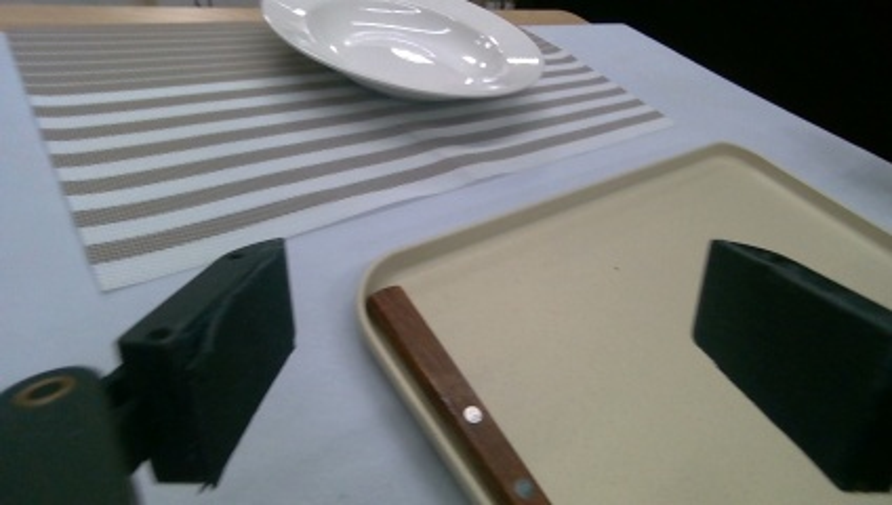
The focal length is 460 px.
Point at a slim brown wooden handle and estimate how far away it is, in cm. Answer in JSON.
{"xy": [499, 468], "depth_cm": 14.6}
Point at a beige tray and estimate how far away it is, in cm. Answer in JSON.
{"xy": [552, 291], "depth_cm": 22.5}
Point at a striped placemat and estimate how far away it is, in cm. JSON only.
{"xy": [221, 146], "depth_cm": 24.8}
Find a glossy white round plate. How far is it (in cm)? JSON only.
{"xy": [428, 49], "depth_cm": 38.8}
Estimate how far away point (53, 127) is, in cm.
22.8
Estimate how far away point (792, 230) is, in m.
0.326
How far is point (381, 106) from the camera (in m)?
0.320
